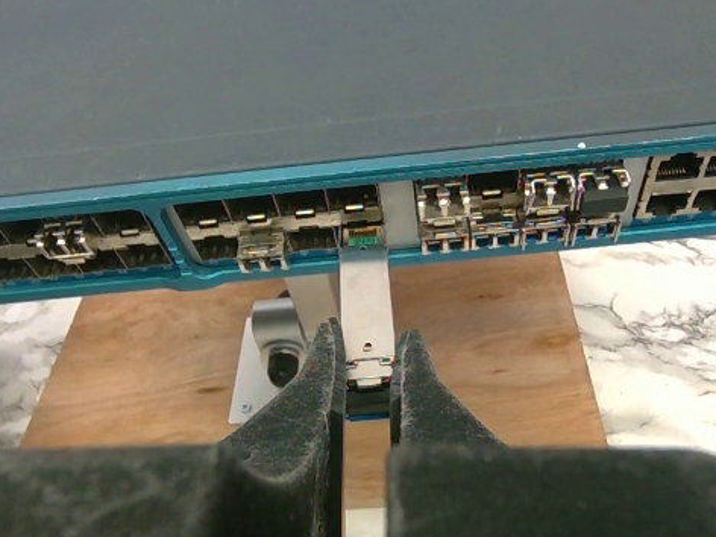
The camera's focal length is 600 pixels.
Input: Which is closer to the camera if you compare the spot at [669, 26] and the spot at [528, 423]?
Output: spot at [669, 26]
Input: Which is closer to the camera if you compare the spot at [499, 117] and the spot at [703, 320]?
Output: spot at [499, 117]
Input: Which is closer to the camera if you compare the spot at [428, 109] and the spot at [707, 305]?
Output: spot at [428, 109]
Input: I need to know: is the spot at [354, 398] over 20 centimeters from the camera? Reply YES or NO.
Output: NO
